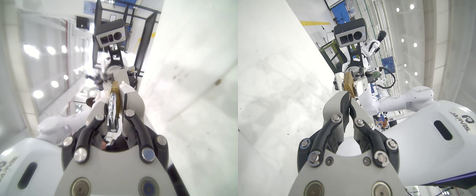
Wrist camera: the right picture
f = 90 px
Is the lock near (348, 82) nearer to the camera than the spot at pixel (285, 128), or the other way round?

The lock near (348, 82).

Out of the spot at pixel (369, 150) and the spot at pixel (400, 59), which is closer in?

The spot at pixel (369, 150).

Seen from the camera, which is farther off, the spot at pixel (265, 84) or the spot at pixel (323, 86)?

The spot at pixel (323, 86).

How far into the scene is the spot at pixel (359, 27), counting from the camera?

~166 millimeters.

